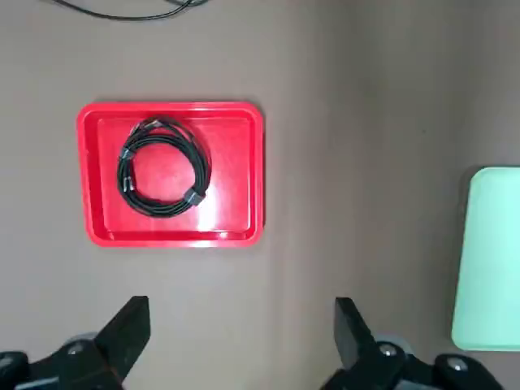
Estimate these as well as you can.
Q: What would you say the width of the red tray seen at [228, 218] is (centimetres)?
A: About 33.3 centimetres
